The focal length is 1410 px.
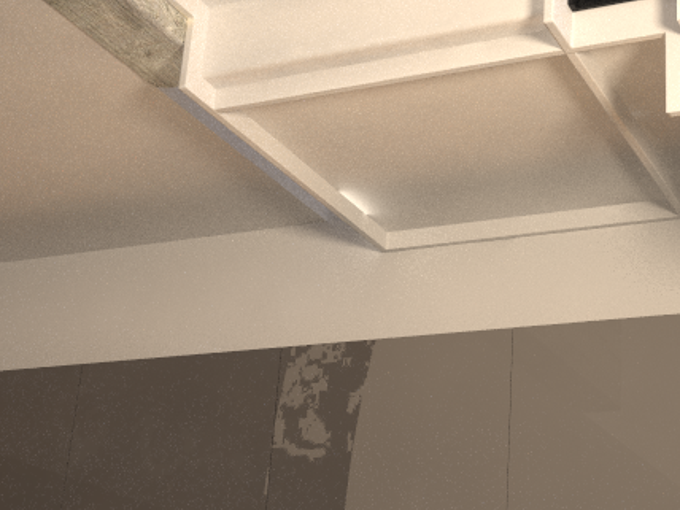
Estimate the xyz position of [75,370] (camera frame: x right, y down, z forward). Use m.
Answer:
(-0.69, 0.30, 3.72)

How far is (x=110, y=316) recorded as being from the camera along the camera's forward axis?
4.20 meters

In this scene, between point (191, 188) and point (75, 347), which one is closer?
point (191, 188)

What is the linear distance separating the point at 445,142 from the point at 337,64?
1.38 ft

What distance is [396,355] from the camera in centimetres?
328

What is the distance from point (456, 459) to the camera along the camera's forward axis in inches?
123

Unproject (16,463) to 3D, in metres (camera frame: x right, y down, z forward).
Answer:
(-0.84, 0.54, 3.70)

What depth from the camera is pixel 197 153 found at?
11.8 ft

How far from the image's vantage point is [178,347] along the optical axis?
4.04 m

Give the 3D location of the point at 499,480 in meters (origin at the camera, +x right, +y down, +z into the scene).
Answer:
(0.35, 0.49, 3.05)

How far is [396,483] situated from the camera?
3165mm

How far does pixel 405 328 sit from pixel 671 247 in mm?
729

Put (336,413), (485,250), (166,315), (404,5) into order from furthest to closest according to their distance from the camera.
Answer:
(166,315) > (485,250) > (336,413) > (404,5)

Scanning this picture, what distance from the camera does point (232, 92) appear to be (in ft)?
10.1

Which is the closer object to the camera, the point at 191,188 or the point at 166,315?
the point at 191,188

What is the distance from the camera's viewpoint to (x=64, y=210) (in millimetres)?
4032

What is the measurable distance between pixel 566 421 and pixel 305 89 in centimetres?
91

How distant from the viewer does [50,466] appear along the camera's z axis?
3.65m

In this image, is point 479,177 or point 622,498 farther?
point 479,177

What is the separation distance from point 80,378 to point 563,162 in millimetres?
1378

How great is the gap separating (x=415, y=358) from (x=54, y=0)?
1.13 metres

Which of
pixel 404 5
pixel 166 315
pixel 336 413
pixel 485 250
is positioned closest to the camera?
pixel 404 5

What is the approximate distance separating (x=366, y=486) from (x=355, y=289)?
0.77 metres
